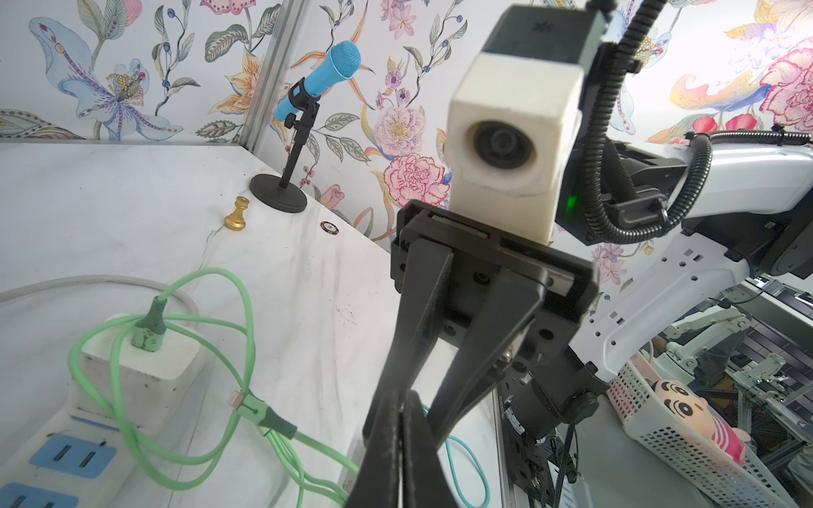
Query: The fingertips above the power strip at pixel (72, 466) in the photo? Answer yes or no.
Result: Yes.
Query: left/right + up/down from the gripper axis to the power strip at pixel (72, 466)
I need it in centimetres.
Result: To line the gripper up with the power strip at pixel (72, 466) in its own frame, it should move 18.6 cm left and 8.7 cm down.
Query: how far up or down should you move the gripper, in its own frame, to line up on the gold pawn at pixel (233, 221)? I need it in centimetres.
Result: The gripper's vertical error to the gold pawn at pixel (233, 221), expressed in its own frame, is 7.4 cm down.
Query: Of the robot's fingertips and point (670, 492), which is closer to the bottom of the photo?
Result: Point (670, 492) is nearer the bottom of the photo than the robot's fingertips.
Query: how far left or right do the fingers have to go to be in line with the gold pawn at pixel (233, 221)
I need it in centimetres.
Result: The left/right displacement of the gold pawn at pixel (233, 221) relative to the tool tip is 25.7 cm left.
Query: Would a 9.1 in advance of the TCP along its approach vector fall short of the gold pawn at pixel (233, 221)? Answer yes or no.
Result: yes
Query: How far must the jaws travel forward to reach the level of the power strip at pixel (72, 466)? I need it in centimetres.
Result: The axial distance from the jaws to the power strip at pixel (72, 466) is 2.9 cm.
